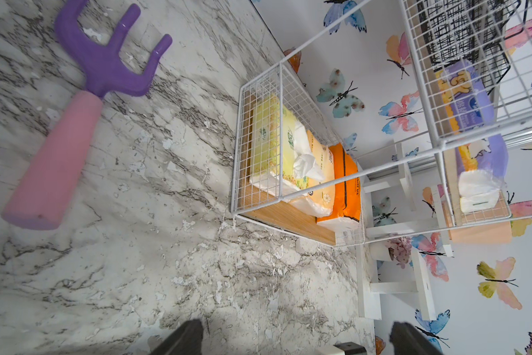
Question: On which side, left or right, of the fingers is the bright orange pack at (344, 219)?
Answer: right

Question: Give me the depth of the bright orange pack at (344, 219).
Answer: 17.2 inches

